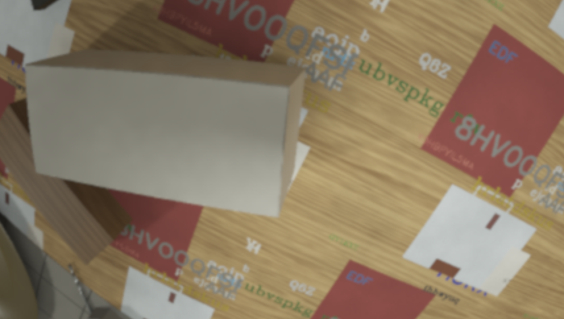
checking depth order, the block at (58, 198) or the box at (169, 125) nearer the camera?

The box

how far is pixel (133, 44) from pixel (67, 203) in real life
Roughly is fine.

Approx. 11 cm

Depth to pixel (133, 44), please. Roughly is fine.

Approx. 23 cm

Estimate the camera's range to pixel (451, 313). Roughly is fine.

Approx. 26 cm

